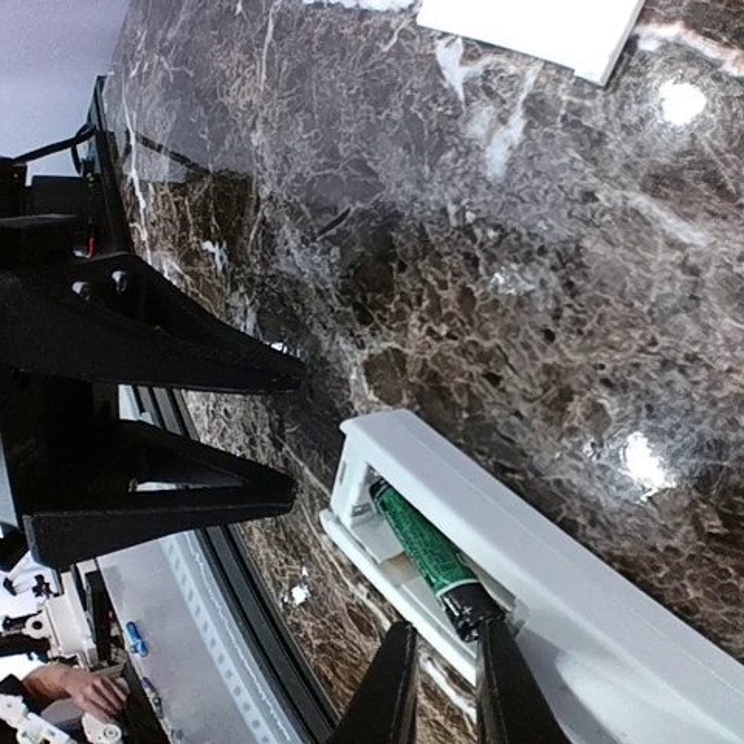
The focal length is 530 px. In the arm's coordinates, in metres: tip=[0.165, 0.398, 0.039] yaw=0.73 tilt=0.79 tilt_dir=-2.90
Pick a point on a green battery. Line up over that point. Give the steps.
Green battery: at (467, 603)
Spot straight below the gripper: (529, 589)
Offset right in the image ~ 0.004 m
Offset up in the image ~ 0.010 m, after correcting for the viewing angle (in raw pixels, the point is below the landing spot)
Image right, in the arm's axes = (cos(yaw), sin(yaw)) = (cos(0.73), sin(0.73)) = (0.745, 0.667)
Image up, in the arm's axes = (-sin(yaw), cos(yaw)) = (-0.667, 0.745)
Move = offset right * image right + offset up * image up = 0.004 * (0.745, 0.667) + 0.010 * (-0.667, 0.745) = (-0.004, 0.010) m
New position = tip + move = (0.165, 0.398) + (-0.004, 0.010) = (0.161, 0.408) m
Length of the move = sqrt((-0.004)**2 + 0.010**2) = 0.011 m
Lined up to begin with (within 0.02 m)? 0.011 < 0.02, so yes
